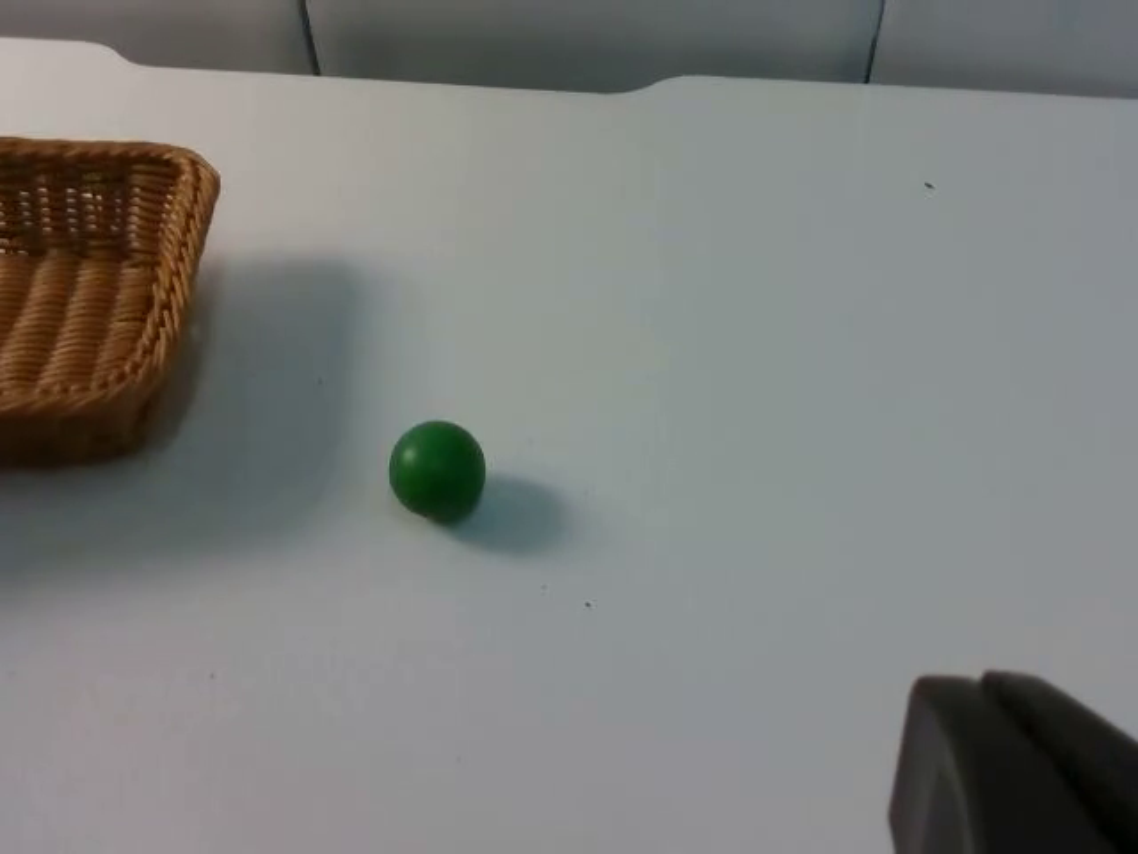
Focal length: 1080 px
### How wide should I open the fingers to get around the ball at [436, 470]?
About 4.4 cm

### i need the depth for the ball at [436, 470]
About 47.1 cm

